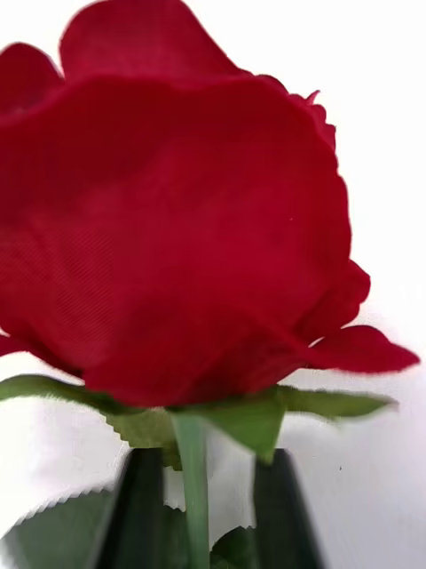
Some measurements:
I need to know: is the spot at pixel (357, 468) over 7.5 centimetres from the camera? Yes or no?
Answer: yes
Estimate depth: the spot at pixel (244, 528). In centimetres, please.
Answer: It's roughly 11.5 centimetres from the lens.
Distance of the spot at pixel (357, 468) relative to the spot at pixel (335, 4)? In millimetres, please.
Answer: That's roughly 175 millimetres.
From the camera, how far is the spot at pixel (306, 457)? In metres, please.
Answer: It's about 0.121 metres away.
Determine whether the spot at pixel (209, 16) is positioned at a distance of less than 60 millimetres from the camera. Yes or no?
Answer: no
